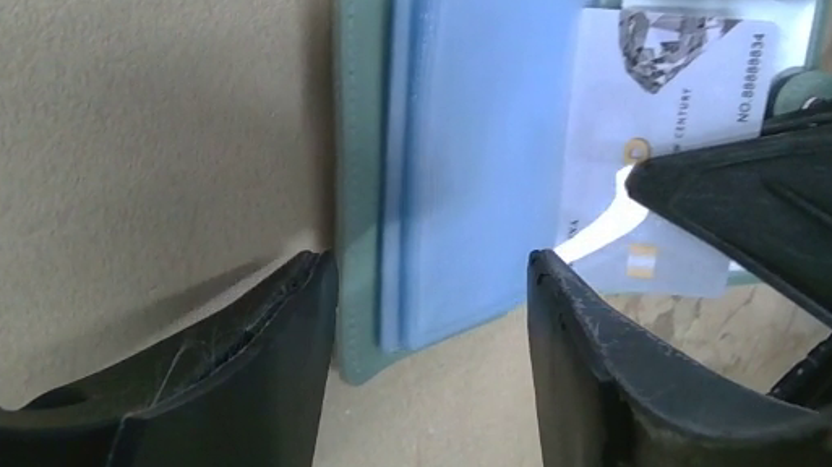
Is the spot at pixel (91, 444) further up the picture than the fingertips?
No.
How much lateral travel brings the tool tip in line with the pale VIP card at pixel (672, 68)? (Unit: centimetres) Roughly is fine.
Right: 6 cm.
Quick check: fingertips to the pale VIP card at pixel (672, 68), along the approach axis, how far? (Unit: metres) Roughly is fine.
About 0.06 m.
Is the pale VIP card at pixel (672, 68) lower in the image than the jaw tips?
No.
